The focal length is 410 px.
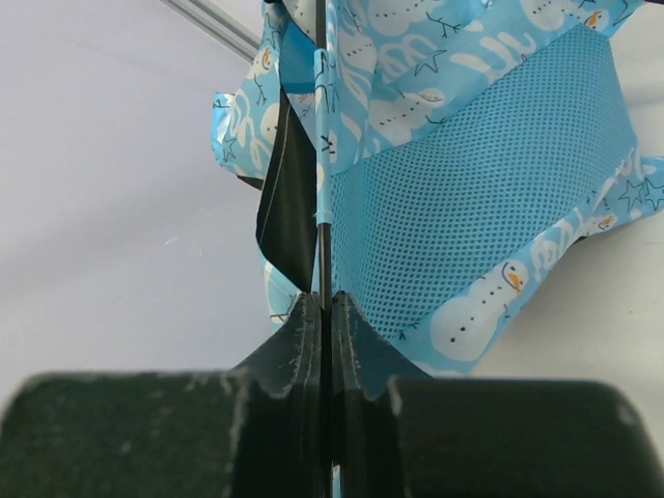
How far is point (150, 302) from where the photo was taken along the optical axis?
1.857 ft

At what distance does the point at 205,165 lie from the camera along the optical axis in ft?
1.988

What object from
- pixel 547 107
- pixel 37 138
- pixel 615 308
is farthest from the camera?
pixel 37 138

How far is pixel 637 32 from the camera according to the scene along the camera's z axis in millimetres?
391

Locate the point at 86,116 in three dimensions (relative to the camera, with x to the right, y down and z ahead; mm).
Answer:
(-320, -179, 520)

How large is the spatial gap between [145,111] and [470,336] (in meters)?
0.541

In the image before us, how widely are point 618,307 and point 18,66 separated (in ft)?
2.223

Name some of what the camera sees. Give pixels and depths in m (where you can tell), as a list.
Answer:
- blue mesh panel (467, 218)
- thin black pole (324, 260): 0.131 m

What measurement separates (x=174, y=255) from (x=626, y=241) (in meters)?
0.533

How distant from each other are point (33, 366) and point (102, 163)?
0.268 metres

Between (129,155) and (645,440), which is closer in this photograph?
(645,440)

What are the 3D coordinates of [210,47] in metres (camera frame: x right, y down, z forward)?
(-0.186, -0.313, 0.607)

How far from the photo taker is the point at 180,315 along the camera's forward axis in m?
0.588

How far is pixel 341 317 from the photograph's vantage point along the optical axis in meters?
0.114

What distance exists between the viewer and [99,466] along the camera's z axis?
0.097 ft

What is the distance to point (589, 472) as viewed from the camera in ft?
0.096

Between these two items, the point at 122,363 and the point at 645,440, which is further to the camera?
the point at 122,363

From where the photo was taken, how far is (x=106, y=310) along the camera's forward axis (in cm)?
53.5
